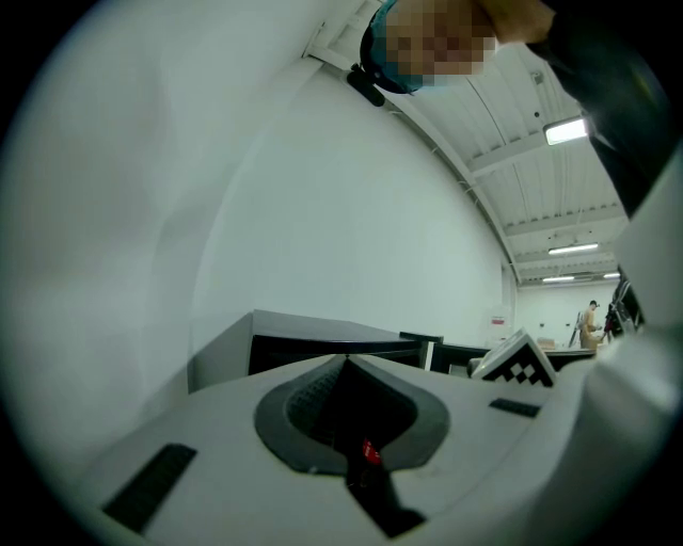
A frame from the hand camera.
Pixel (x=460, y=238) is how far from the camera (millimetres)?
Approximately 1231 millimetres.

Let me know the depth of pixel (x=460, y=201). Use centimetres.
Approximately 136.8 centimetres.

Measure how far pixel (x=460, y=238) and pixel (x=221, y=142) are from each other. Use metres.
Approximately 1.710 metres.

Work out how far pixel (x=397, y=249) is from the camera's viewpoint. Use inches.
Approximately 31.2 inches.

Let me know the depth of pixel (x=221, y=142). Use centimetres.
Approximately 40.1 centimetres.

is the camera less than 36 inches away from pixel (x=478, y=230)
Nope.

